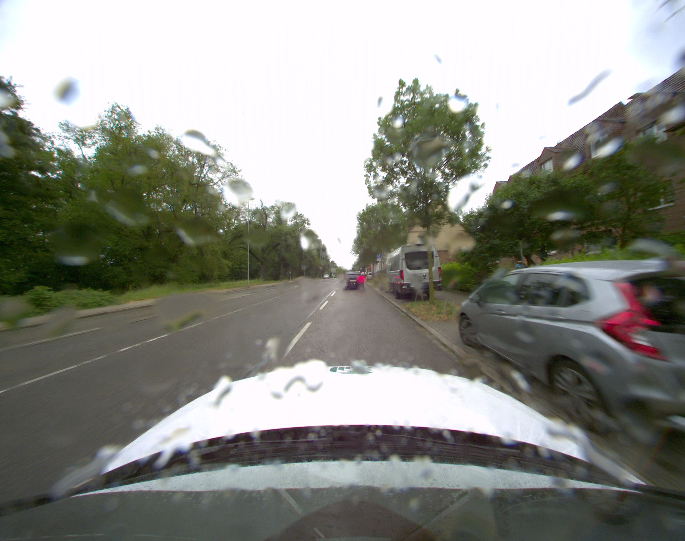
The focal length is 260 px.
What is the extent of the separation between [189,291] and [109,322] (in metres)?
13.3

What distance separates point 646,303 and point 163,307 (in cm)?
1600

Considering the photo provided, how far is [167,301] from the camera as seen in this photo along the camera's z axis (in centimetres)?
1561

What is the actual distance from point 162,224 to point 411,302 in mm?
28569

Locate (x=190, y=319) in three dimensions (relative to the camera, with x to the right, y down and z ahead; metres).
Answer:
(-5.16, 1.66, 8.46)

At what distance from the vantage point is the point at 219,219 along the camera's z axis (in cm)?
2656

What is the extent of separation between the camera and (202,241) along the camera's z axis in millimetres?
29441

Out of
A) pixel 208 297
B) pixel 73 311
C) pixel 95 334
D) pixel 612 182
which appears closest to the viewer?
pixel 95 334

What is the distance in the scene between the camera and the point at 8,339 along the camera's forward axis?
6886 millimetres

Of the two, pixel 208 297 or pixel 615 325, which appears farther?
pixel 208 297

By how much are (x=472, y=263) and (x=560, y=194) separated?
4398 millimetres

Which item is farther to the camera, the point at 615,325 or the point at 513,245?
the point at 513,245

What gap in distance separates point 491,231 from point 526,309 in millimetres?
10228

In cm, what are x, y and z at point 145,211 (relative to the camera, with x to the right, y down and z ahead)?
(-2207, -623, 2808)

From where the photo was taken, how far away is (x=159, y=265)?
1233 inches

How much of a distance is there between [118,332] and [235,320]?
2.87 metres

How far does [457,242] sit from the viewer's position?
118 ft

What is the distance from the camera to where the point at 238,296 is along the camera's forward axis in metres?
18.1

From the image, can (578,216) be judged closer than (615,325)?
No

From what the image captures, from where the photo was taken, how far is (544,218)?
1105cm

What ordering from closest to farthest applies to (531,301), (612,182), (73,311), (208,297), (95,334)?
(531,301) → (95,334) → (612,182) → (73,311) → (208,297)

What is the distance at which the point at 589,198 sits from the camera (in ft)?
33.3

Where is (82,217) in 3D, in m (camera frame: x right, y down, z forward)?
(-26.79, -5.13, 25.89)
